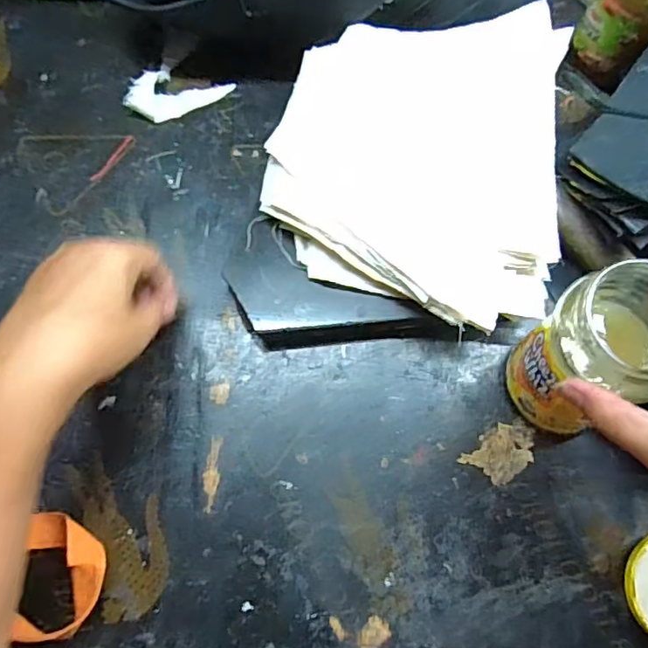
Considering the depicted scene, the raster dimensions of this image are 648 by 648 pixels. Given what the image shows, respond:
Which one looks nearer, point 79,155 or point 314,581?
point 314,581

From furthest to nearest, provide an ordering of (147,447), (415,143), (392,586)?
(415,143)
(147,447)
(392,586)

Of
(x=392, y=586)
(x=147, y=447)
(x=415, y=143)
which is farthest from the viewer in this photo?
(x=415, y=143)

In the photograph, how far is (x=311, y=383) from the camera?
0.396m

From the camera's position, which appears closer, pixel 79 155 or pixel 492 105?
pixel 492 105

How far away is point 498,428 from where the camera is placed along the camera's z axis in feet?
1.261

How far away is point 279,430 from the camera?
1.257 ft

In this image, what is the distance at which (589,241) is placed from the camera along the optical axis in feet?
1.328

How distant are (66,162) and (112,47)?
0.396 feet

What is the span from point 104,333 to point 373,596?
0.233 metres

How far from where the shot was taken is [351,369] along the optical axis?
1.314 ft

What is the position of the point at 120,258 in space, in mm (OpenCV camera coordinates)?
(-118, -37, 331)

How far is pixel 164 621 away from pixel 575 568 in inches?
10.79

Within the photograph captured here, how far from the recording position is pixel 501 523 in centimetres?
36.0

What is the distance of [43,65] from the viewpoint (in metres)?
0.494

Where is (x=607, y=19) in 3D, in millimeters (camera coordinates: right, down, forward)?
(227, -241, 443)

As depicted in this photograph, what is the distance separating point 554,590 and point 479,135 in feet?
1.083

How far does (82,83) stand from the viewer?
48.7cm

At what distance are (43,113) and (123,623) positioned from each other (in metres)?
0.399

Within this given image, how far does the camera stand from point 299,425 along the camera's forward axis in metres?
0.384

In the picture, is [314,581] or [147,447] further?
[147,447]

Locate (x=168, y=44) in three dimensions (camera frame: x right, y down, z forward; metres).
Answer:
(-0.132, -0.237, 0.497)

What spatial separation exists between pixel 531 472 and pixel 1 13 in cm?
58.2
